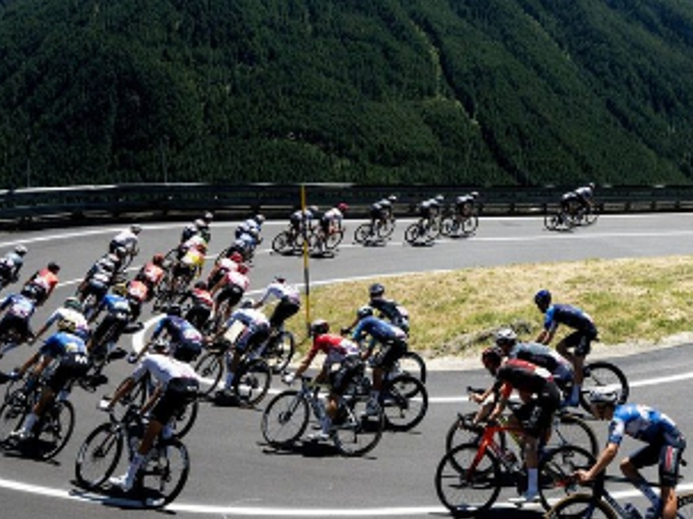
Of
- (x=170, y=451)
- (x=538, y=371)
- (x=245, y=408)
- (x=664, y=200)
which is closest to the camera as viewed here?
(x=538, y=371)

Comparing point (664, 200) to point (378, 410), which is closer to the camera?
point (378, 410)

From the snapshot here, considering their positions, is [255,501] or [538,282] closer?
[255,501]

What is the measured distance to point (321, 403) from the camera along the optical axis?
47.9 feet

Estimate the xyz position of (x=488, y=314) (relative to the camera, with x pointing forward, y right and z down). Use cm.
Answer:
(2316, 311, 120)

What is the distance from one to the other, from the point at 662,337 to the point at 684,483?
8.08 m

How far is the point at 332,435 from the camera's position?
14.5 m

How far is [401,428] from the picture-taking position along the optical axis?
15.5 m

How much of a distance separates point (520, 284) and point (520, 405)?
15.2 metres

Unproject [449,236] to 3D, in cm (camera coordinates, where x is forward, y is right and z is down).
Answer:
(3760, 368, -80)

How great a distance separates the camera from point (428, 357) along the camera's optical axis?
2054cm

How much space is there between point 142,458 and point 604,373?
7.51 meters

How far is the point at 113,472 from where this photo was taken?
44.2ft

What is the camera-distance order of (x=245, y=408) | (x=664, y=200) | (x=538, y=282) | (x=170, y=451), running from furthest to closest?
(x=664, y=200), (x=538, y=282), (x=245, y=408), (x=170, y=451)

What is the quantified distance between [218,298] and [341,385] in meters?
6.79

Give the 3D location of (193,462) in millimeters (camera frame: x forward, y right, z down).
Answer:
(14160, -1858, 2569)

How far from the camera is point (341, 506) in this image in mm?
12248

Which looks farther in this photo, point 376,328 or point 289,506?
point 376,328

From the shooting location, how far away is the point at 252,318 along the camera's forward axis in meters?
16.8

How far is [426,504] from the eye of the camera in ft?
39.9

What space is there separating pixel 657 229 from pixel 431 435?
1094 inches

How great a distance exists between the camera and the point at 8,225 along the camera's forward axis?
37074 millimetres

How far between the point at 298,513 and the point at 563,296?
13921 millimetres
